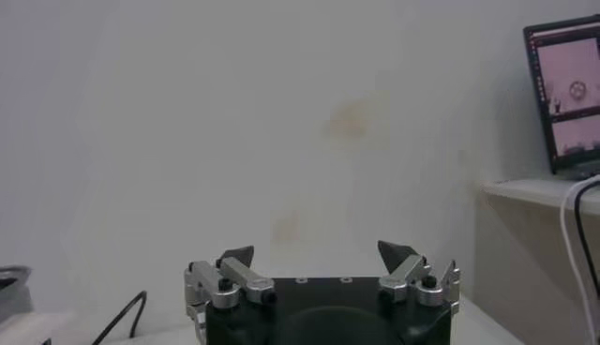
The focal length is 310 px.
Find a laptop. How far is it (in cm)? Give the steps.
Position in the image: (565, 94)
Edge pixels: (561, 21), (561, 169)
Apparent size = 169 - 21 = 148 px
Physical size ≈ 26.1 cm
Depth = focal length · physical size / apparent size = 310 · 26.1 / 148 = 54.7 cm
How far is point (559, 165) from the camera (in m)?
0.521
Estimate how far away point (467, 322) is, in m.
0.441
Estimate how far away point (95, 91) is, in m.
0.543
